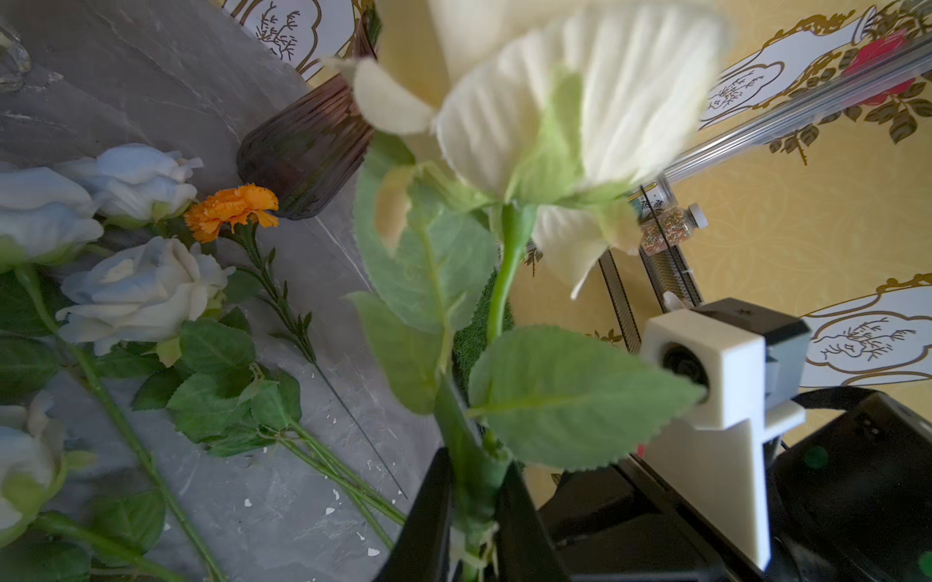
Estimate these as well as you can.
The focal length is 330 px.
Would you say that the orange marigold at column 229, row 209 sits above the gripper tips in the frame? yes
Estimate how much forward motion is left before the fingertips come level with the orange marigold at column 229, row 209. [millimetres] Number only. 220
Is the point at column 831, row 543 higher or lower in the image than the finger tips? lower
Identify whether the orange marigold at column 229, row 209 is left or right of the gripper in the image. left
